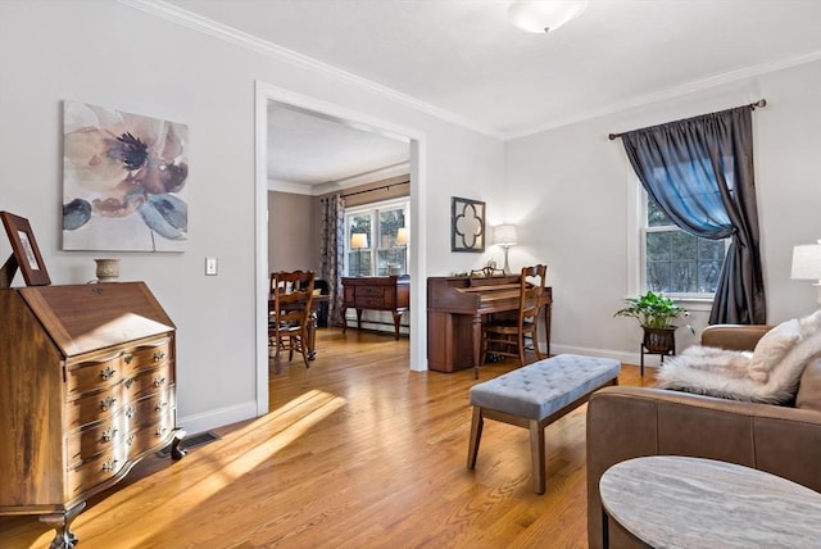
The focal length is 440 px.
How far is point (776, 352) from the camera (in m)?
1.57
